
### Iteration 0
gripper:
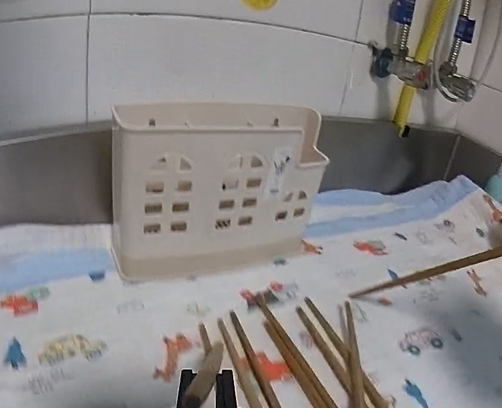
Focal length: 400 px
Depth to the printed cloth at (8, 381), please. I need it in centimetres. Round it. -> About 22cm
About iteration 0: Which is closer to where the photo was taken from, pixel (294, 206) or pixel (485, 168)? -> Pixel (294, 206)

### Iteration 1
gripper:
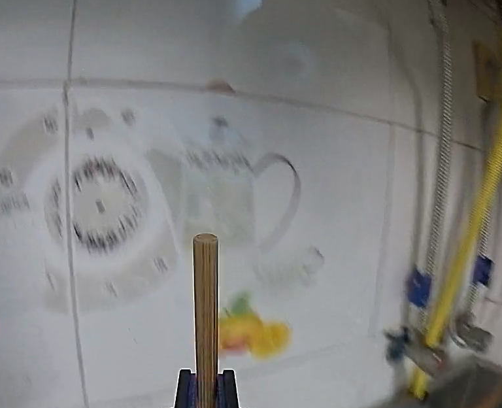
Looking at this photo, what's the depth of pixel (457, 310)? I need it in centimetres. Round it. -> About 52cm
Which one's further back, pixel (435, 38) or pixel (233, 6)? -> Pixel (435, 38)

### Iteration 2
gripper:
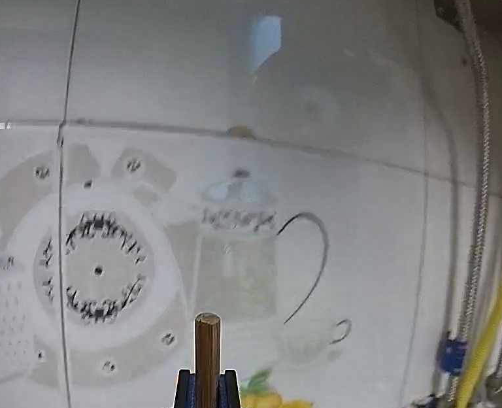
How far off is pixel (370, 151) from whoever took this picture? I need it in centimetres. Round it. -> About 34cm
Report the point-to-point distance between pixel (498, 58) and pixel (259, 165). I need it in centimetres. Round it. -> About 47cm
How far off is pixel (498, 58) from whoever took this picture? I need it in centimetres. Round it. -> About 49cm
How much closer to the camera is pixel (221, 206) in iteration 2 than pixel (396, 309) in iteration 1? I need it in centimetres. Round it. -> 21cm
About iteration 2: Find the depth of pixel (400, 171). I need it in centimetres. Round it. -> About 36cm
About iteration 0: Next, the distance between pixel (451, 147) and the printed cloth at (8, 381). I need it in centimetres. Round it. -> About 76cm
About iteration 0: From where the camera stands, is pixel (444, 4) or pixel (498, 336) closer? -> Pixel (498, 336)
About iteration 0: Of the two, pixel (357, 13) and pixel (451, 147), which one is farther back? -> Pixel (451, 147)
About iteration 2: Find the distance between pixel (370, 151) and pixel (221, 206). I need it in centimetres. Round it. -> About 15cm
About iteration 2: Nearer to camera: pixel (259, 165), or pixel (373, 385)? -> Pixel (259, 165)
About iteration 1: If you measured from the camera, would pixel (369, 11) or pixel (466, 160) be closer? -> Pixel (369, 11)
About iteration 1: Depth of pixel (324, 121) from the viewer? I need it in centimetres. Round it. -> About 37cm
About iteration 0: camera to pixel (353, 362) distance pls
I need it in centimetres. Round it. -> About 29cm
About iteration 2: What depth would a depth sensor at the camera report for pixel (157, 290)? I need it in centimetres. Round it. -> About 24cm
